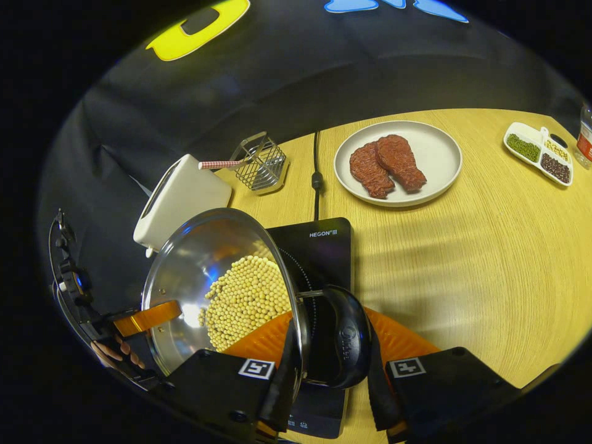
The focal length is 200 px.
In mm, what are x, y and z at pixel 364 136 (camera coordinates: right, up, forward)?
(126, 190, 335)

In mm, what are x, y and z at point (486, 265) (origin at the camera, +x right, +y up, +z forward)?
(217, -57, 144)

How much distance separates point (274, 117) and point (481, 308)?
1.961 feet

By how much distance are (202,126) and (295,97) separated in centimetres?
29.3

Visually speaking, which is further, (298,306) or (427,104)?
(427,104)

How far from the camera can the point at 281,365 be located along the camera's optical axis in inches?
2.62

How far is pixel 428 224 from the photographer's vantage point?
0.706ft

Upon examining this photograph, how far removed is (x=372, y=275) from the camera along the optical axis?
0.221 m

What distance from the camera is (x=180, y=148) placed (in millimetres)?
558

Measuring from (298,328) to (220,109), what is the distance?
0.593 m

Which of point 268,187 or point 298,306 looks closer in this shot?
point 298,306

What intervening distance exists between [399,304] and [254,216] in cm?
30.9

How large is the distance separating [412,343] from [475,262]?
17.3cm

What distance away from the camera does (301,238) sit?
0.762ft

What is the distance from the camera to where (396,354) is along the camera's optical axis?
65 mm

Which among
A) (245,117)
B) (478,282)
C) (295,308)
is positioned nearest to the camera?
(295,308)

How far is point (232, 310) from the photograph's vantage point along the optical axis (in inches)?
7.72

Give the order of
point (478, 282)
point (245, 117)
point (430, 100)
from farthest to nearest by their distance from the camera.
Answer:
point (245, 117), point (430, 100), point (478, 282)

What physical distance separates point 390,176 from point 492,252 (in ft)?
0.645

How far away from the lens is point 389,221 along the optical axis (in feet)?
0.811

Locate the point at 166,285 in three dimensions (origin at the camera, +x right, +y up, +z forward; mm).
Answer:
(-195, -101, 232)

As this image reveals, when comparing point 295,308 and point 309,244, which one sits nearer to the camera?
point 295,308

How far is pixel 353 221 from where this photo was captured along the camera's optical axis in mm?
274
